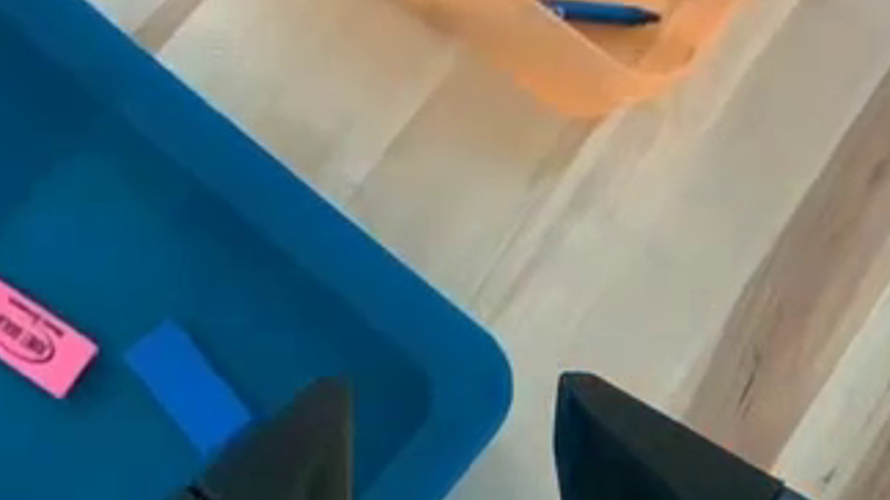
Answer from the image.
From the camera's view, does the gripper sit left or right of the blue eraser at (185, 383)?
Answer: Right
in this photo, which way does the pink eraser at (17, 336) have to slide to end up at the blue eraser at (185, 383): right or left?
Answer: Right
moving the gripper 30 cm forward: do the fingertips end up past the pink eraser at (17, 336)? (yes/no)
Answer: Yes
